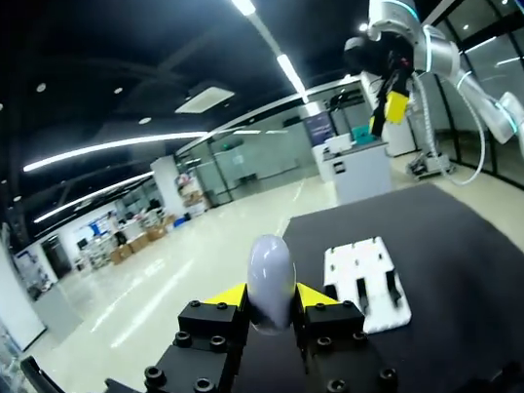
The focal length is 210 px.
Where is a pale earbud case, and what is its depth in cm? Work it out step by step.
Pixel: (269, 267)
Opposite edges: (247, 280), (295, 283)
Apparent size = sqrt((295 - 247)**2 + (283 - 280)**2) = 48 px
Actual size ~ 2.5 cm
Depth = focal length * actual size / apparent size = 210 * 2.5 / 48 = 10.9 cm
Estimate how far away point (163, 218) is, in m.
5.445
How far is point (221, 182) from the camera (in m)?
5.749
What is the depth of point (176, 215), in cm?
557.9
